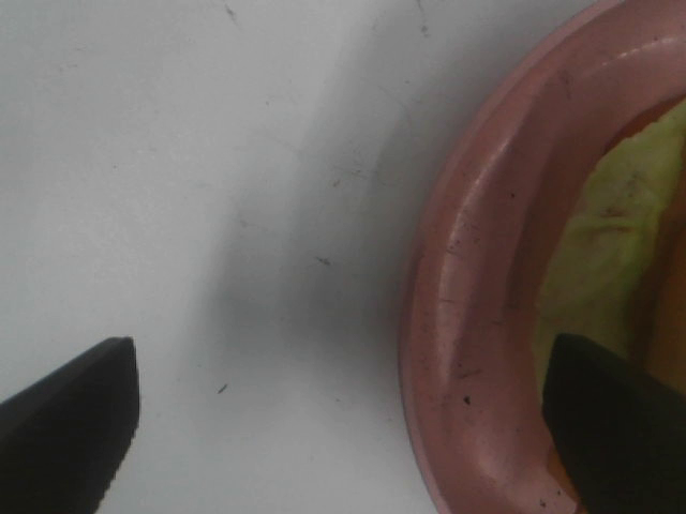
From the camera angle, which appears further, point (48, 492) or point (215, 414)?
point (215, 414)

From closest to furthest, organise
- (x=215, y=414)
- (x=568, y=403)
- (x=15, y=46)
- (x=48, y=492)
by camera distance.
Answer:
(x=48, y=492) < (x=568, y=403) < (x=15, y=46) < (x=215, y=414)

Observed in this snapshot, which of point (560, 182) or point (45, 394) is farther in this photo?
point (560, 182)

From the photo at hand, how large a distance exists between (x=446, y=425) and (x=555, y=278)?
60 millimetres

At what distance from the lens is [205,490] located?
0.183m

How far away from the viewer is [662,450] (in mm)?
82

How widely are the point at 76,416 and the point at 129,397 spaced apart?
2.0cm

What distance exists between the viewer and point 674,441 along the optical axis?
0.262 ft

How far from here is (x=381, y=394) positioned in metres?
0.183

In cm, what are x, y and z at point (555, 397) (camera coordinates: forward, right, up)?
(11.7, 4.6, -3.5)

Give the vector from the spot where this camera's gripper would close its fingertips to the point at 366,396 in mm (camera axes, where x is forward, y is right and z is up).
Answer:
(62, 8, -23)

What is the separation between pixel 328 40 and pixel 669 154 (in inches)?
4.07

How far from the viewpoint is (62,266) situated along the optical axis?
169mm

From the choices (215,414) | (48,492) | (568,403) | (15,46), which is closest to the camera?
(48,492)

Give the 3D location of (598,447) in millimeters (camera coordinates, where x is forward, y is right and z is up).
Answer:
(101, 48, -39)

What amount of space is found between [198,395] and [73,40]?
11.7 centimetres

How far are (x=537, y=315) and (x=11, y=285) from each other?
0.164 m

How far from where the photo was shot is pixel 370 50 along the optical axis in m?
0.166

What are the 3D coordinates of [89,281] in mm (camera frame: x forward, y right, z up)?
(170, -80, -14)

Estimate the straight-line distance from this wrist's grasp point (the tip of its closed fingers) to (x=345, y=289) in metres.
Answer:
0.058

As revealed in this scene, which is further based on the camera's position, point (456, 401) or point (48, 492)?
point (456, 401)

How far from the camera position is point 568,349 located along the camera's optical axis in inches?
4.35

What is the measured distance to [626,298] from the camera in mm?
156

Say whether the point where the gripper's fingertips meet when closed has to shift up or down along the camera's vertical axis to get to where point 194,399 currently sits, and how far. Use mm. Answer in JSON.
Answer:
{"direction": "down", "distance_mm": 23}

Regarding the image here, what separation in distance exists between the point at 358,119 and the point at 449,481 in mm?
121

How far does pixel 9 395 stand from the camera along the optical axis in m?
0.174

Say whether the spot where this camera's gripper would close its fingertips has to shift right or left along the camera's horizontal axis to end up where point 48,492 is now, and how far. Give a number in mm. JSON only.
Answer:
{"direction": "left", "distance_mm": 47}
